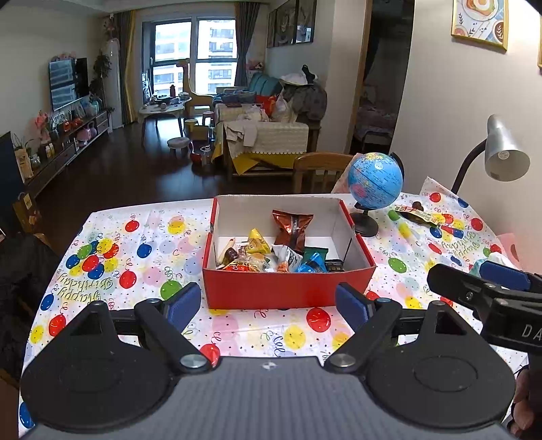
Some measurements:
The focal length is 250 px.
Which is more close to camera, the red box located at (288, 291) or the table located at (136, 257)?
red box
For the log: distance between the red box located at (288, 291) and the table located at (136, 257)? Report lengths in metres. Number only.
0.35
Is it the case that point (101, 61) is closer to the camera than point (308, 88)? Reply YES or NO.
NO
Is point (195, 63) more remote from the camera than point (280, 123)? Reply YES or NO.
YES
How far from the camera would you say point (364, 252) is? Report lengths in metres. Number only.
0.44
